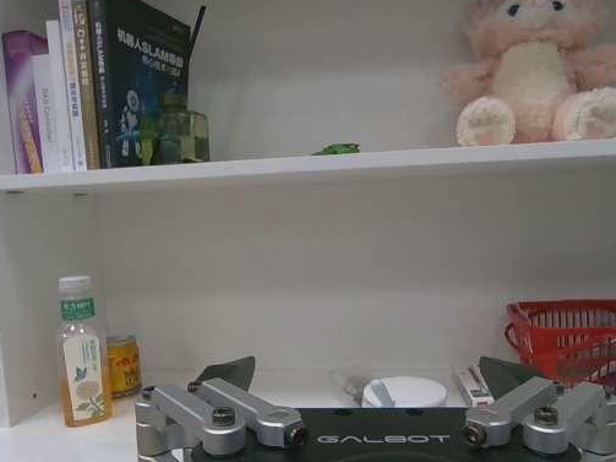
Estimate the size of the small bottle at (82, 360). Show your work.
Real size ≈ 20.5 cm
Opposite edges: (74, 276), (89, 423)
Size in pixels = √((89 - 74)² + (423 - 276)²) = 148 px
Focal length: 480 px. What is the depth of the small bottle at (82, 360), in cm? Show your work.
Distance from the camera = focal length × real size / size in pixels = 480 × 20.5 / 148 = 66.5 cm
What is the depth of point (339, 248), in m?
0.828
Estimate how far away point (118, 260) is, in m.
0.881
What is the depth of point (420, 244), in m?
0.811
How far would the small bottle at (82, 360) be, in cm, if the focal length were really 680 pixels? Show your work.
Distance from the camera = focal length × real size / size in pixels = 680 × 20.5 / 148 = 94.2 cm
